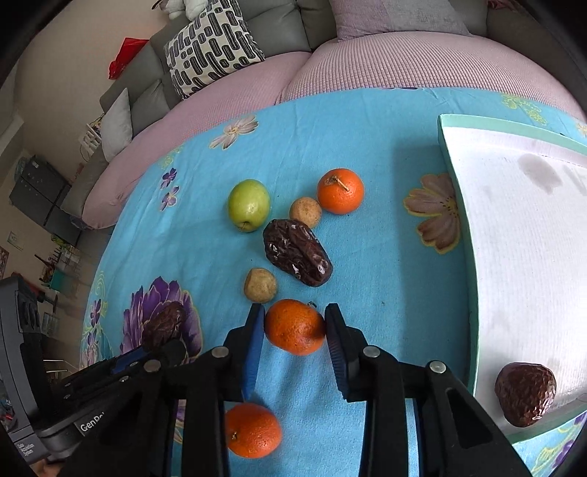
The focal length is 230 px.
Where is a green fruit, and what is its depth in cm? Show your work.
Location: (249, 201)
Edge pixels: (230, 218), (268, 192)
Apparent size = √((268 - 230)² + (218 - 192)²) = 46 px
Real size ≈ 4.0 cm
Depth = focal length · real size / apparent size = 230 · 4.0 / 46 = 20.0 cm
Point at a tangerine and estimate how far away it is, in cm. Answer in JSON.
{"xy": [341, 189], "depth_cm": 15.0}
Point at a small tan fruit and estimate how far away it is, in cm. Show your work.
Location: (259, 284)
Edge pixels: (244, 283), (277, 287)
Apparent size = √((277 - 244)² + (287 - 283)²) = 33 px
Real size ≈ 2.2 cm
Depth = focal length · real size / apparent size = 230 · 2.2 / 33 = 15.3 cm
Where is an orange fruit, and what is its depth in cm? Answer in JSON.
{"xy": [294, 327], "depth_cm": 11.2}
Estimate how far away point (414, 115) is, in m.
0.18
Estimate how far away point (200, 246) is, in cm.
21.7
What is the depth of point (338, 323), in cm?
9.6
